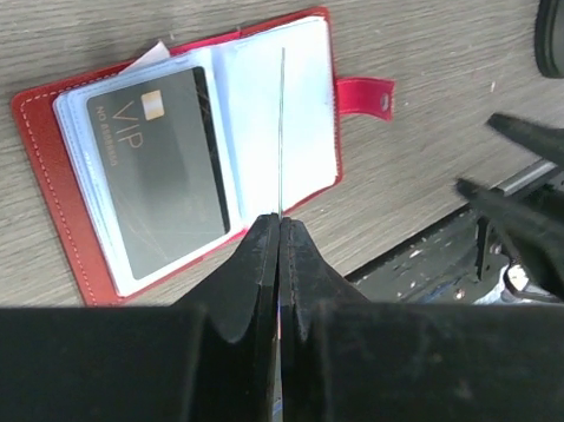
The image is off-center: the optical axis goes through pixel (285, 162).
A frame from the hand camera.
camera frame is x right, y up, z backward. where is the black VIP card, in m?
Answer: (-0.055, 0.019, -0.210)
